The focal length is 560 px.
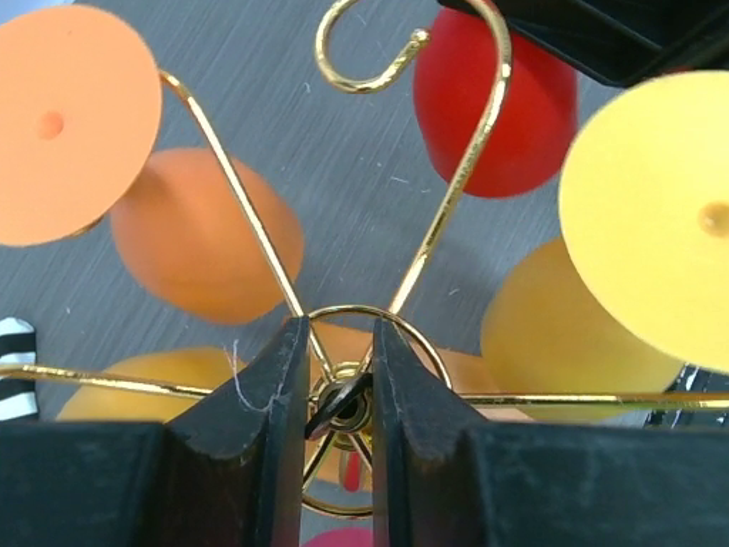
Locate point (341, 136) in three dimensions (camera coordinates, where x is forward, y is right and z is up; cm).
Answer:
(52.9, -2.3, 13.0)

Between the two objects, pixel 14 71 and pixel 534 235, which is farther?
pixel 534 235

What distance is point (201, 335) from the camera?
1.633 feet

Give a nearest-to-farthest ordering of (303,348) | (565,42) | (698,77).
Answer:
1. (303,348)
2. (698,77)
3. (565,42)

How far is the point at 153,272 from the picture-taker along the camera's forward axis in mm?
228

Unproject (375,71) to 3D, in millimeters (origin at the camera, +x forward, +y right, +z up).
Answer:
(540, 10, 196)

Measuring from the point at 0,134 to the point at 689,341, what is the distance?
0.19m

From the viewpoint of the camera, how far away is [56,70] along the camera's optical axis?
0.16 metres

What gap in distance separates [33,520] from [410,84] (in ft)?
1.78

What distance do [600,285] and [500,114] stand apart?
0.13 metres

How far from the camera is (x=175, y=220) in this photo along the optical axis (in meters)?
0.21

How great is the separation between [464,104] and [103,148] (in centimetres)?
15.1

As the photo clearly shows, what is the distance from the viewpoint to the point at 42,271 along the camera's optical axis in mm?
534

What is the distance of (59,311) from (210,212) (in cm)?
38.7

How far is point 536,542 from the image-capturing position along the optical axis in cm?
3.1

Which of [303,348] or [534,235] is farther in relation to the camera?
[534,235]

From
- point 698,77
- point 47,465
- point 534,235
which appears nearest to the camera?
point 47,465

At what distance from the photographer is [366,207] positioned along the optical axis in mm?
509

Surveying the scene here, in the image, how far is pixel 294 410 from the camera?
85 millimetres

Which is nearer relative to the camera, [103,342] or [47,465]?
[47,465]

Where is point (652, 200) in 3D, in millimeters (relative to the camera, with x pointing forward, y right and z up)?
(136, 69, 18)

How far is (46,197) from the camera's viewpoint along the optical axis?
0.517 ft

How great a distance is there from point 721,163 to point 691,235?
0.02m
